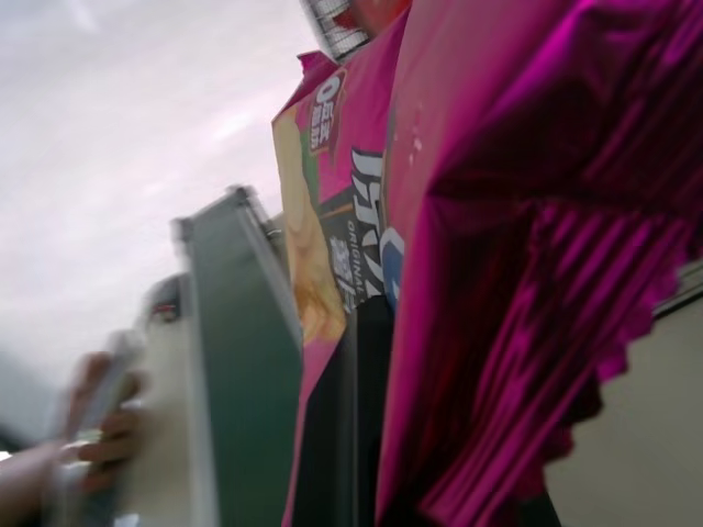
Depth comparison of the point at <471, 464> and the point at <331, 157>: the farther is the point at <331, 157>.
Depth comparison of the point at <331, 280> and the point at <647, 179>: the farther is the point at <331, 280>.
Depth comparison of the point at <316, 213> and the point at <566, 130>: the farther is the point at <316, 213>.
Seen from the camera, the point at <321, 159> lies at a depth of 12.7 cm.
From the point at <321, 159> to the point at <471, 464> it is 9.2 cm.
